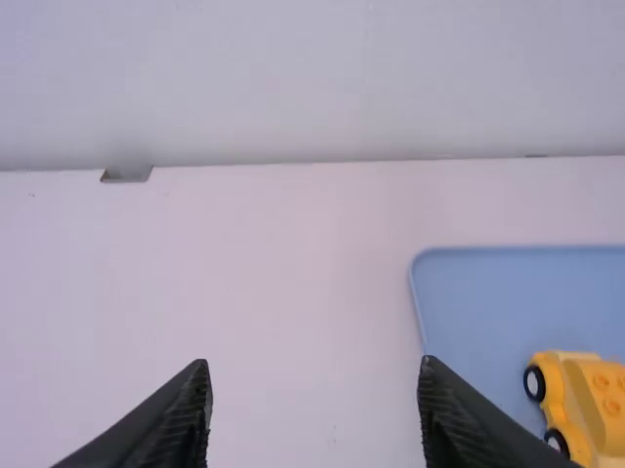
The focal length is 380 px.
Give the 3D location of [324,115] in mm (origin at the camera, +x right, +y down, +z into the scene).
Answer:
(14, -162, 503)

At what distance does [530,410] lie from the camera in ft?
0.98

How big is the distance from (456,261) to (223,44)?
1.168 ft

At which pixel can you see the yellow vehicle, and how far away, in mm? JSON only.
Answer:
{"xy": [586, 400], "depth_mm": 253}

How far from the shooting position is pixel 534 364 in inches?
11.89

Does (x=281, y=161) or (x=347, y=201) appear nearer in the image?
(x=347, y=201)

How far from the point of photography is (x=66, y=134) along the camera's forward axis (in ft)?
1.68

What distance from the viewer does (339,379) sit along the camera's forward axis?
12.76 inches

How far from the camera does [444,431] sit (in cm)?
7.7

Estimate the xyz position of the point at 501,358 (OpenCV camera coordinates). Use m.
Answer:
(0.163, 0.104, 0.330)

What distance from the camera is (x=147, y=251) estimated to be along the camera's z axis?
42.4cm

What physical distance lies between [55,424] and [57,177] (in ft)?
1.13

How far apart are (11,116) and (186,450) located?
0.59 metres

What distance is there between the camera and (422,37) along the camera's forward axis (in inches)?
17.17

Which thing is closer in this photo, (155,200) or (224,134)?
(155,200)

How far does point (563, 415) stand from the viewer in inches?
10.63

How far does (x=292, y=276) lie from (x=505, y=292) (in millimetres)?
213

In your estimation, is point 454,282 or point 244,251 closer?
point 454,282
